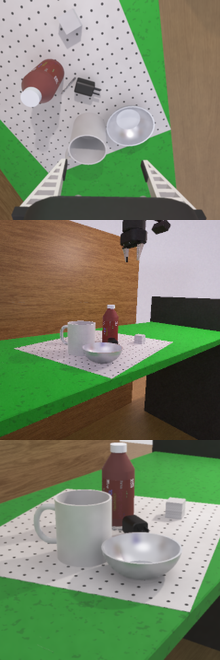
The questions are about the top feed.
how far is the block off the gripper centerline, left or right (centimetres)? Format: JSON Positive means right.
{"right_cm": -5.5}

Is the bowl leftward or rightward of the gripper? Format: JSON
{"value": "right"}

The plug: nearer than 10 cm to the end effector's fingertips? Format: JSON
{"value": false}

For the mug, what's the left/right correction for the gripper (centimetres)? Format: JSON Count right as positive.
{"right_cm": -2.8}

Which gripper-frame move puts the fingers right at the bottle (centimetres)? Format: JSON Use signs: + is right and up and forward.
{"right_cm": -9.7, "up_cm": 0.6, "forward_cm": 17.8}

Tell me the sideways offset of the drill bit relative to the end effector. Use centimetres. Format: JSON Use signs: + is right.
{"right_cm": -6.9}

